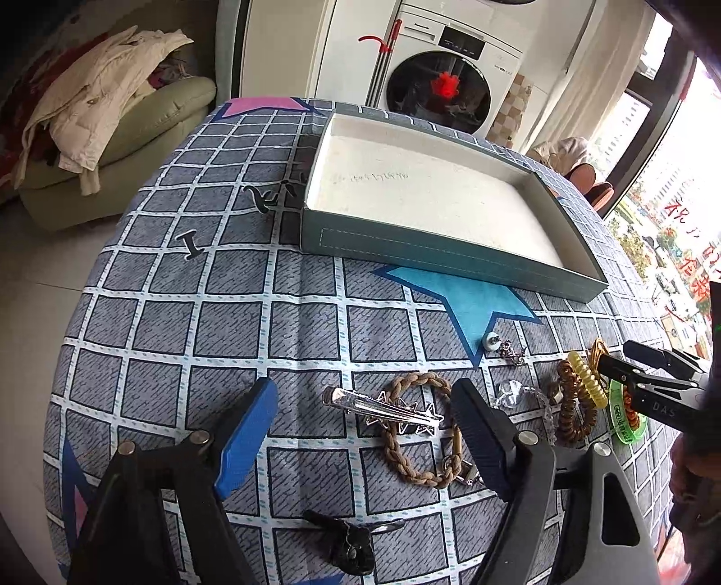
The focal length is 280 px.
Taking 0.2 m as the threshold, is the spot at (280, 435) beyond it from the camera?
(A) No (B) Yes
A
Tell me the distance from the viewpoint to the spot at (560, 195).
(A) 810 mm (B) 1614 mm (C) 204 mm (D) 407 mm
D
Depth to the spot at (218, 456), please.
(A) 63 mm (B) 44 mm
A
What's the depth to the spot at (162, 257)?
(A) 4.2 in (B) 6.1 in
B
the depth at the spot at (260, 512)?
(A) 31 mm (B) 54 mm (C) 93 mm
C
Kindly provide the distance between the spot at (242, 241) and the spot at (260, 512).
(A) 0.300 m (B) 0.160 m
B
